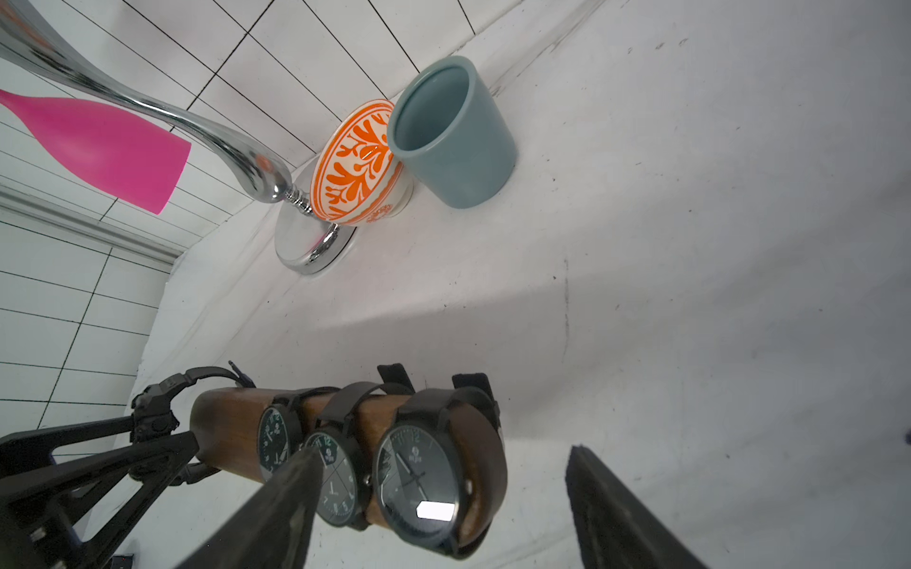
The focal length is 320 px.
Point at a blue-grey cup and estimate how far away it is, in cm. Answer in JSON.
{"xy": [447, 133], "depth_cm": 20.0}
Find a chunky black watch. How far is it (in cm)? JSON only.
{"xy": [280, 435], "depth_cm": 16.9}
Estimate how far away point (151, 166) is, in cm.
31.3
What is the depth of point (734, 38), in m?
0.190
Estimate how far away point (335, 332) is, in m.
0.319
